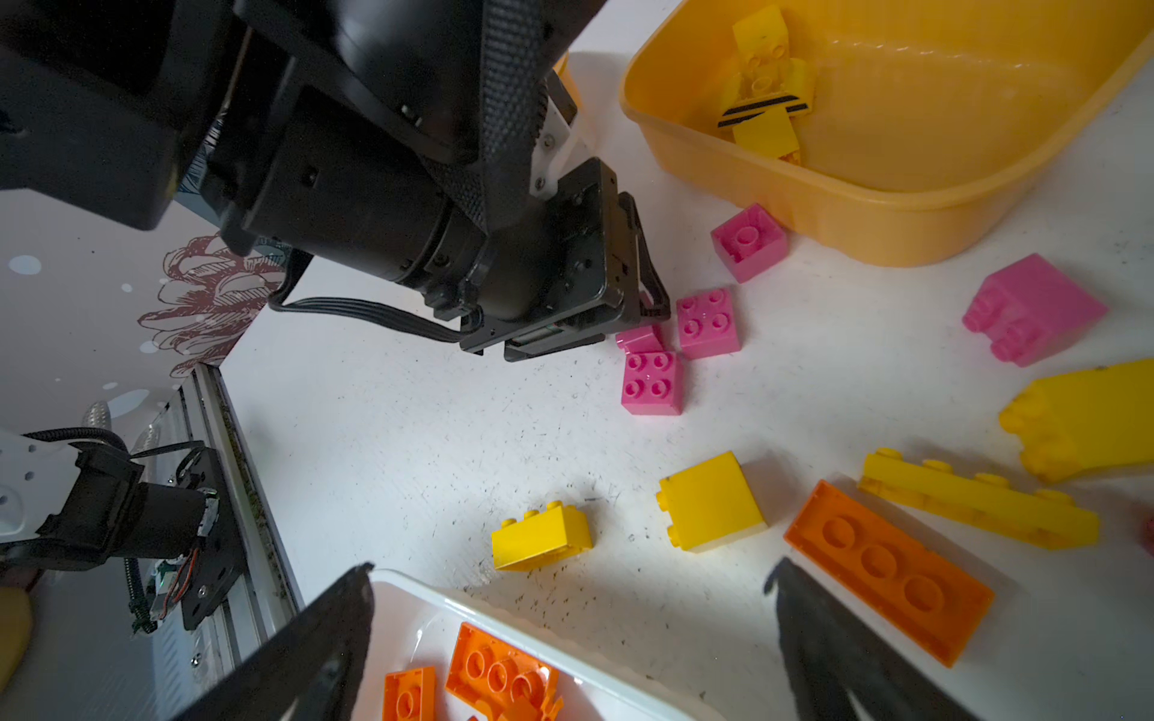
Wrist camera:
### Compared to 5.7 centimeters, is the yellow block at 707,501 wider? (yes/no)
no

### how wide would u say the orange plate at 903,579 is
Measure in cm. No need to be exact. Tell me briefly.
Looks like 3 centimeters.

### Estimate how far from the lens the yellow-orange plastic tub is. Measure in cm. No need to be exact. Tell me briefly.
24 centimeters or so.

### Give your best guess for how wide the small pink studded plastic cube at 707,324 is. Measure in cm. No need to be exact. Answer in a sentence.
It measures about 3 centimeters.

